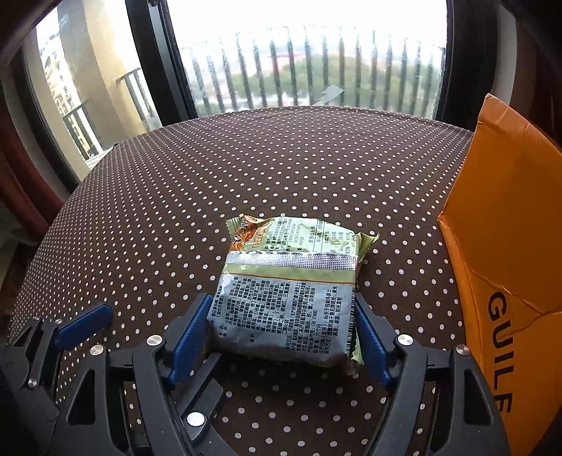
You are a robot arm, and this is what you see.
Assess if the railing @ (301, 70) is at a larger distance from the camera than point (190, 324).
Yes
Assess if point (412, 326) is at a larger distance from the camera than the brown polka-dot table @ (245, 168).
No
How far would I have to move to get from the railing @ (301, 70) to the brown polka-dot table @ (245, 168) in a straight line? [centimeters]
About 41.3 cm apart.
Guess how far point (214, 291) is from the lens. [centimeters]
Maybe 14.3 cm.
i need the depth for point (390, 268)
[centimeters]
14.0 cm or so.
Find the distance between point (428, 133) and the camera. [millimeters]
The camera is 255 mm from point (428, 133).
